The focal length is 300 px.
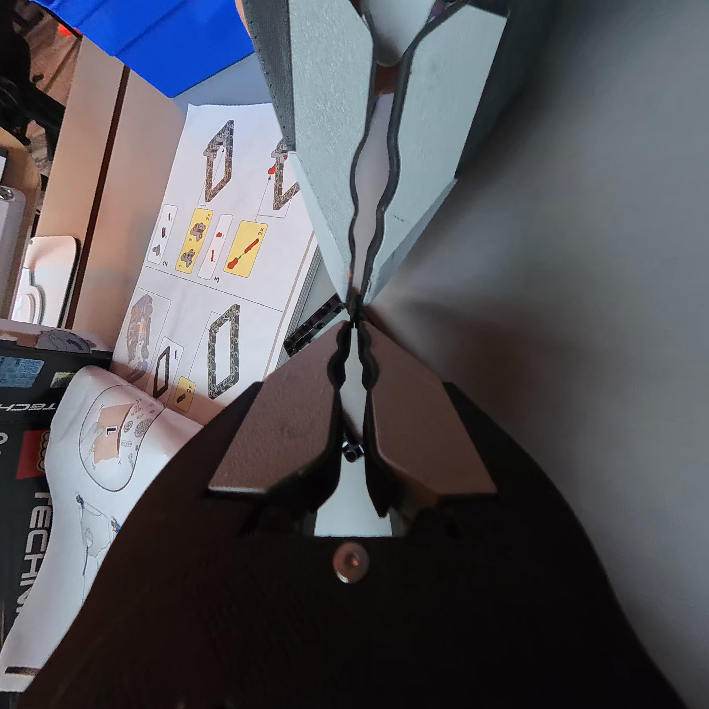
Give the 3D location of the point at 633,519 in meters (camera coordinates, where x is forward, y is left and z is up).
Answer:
(0.116, -0.109, -0.064)

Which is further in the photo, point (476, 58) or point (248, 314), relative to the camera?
point (248, 314)

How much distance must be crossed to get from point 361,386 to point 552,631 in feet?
0.444

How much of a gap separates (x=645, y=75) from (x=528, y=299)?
110mm

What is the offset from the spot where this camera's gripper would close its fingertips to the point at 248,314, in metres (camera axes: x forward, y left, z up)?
(0.062, 0.076, 0.014)

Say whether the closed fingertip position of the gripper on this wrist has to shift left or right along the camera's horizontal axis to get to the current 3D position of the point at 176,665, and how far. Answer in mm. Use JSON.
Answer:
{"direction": "left", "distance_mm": 24}

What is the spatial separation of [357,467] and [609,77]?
0.229 metres

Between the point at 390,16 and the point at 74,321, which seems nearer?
the point at 390,16

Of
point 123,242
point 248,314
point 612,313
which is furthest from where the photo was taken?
point 123,242

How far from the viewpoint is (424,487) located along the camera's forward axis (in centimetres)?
6.5

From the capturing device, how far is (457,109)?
0.097 meters

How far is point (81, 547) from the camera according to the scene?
9.38 inches

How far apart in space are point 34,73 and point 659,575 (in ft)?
14.632

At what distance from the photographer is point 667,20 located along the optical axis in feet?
0.436

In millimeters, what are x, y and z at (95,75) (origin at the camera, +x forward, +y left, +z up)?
(412, 359, 385)

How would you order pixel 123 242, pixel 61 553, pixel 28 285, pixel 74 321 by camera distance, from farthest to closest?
pixel 28 285
pixel 74 321
pixel 123 242
pixel 61 553

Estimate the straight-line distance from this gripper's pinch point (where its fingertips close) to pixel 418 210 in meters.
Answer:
0.061

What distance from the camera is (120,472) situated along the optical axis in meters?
0.195

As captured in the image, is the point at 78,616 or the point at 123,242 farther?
the point at 123,242

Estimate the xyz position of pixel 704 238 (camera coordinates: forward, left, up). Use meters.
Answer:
(0.118, -0.139, 0.046)

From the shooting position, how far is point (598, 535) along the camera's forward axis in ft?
0.393

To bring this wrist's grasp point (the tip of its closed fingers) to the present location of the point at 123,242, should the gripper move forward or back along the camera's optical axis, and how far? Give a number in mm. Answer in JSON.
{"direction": "forward", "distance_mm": 165}

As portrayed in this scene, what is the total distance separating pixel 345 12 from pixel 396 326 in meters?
0.121

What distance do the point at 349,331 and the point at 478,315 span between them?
0.222 feet

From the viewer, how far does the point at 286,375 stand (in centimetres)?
9.9

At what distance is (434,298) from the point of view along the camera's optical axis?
16.2cm

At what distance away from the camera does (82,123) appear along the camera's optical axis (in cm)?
40.9
